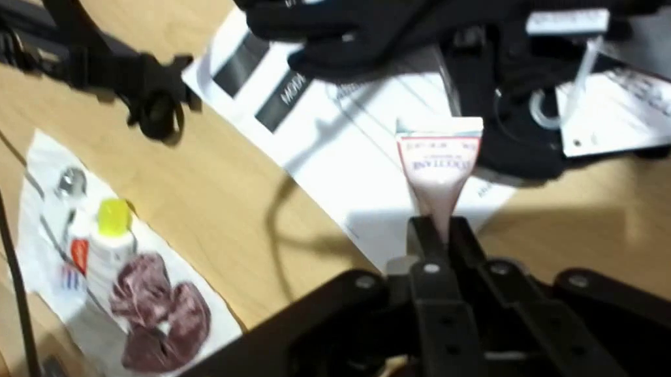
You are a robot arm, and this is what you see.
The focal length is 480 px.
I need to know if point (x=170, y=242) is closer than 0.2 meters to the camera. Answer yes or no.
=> No.
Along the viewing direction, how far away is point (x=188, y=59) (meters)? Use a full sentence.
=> The distance from the camera to point (x=188, y=59) is 0.340 meters.
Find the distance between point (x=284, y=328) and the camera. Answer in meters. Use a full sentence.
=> In camera coordinates, point (x=284, y=328) has a depth of 0.102 meters.
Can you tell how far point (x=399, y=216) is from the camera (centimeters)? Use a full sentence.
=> Relative to the camera, point (x=399, y=216) sits at a depth of 29.0 centimeters.
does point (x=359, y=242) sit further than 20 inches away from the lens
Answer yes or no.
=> No.
